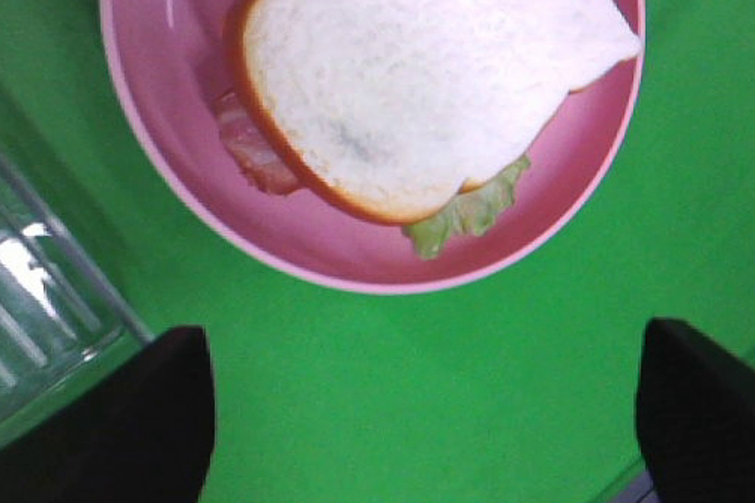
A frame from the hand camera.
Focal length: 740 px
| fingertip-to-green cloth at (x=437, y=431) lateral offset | 0.8 centimeters to the right |
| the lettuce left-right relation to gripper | right |
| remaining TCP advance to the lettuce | 15.2 centimeters |
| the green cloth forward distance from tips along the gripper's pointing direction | 16.1 centimeters |
